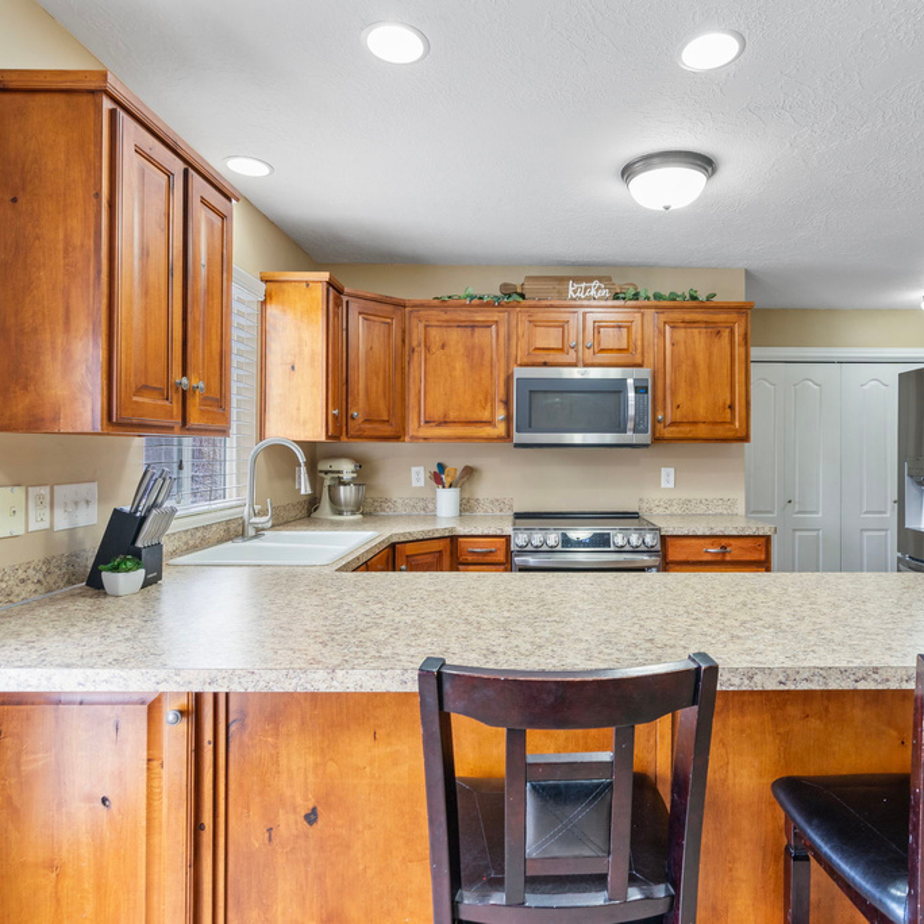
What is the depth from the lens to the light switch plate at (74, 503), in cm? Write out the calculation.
Edge pixels: (74, 483), (74, 528)
Physical span across the line of sight ≈ 11.8 cm
Span in pixels = 528 - 483 = 45 px
Focal length ≈ 620 px
Depth = focal length × physical span / span in pixels = 620 × 11.8 / 45 = 162.6 cm
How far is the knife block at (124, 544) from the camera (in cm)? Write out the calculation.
Edge pixels: (143, 514), (143, 588)
Physical span across the line of sight ≈ 18.8 cm
Span in pixels = 588 - 514 = 74 px
Depth = focal length × physical span / span in pixels = 620 × 18.8 / 74 = 157.5 cm
